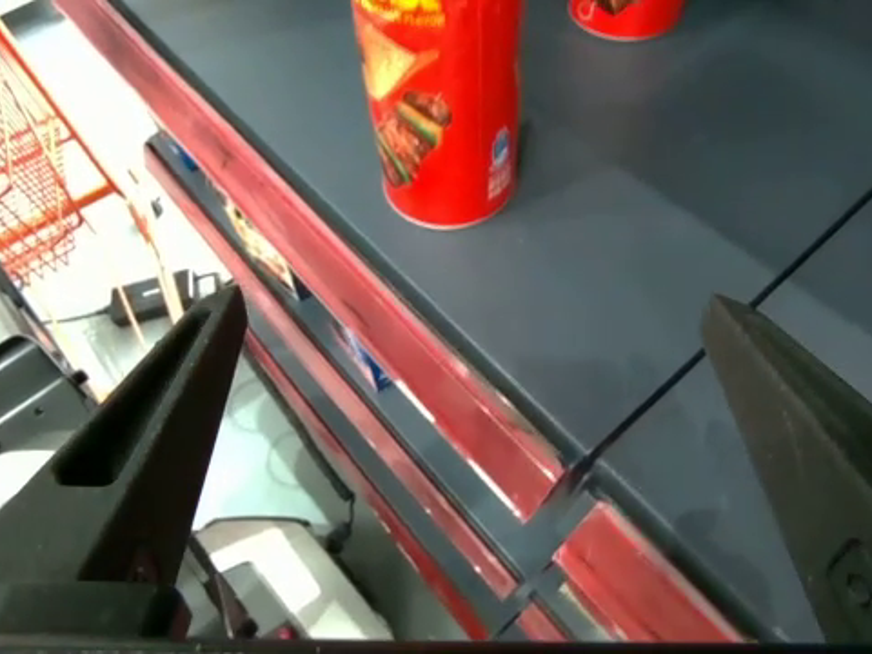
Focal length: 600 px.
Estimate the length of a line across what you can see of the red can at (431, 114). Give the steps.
Actual span ≈ 6.1 cm
Edge pixels: (371, 114), (518, 114)
Span in the image = 518 - 371 = 147 px
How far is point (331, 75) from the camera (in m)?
0.37
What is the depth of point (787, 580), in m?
0.21
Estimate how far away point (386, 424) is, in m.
0.68
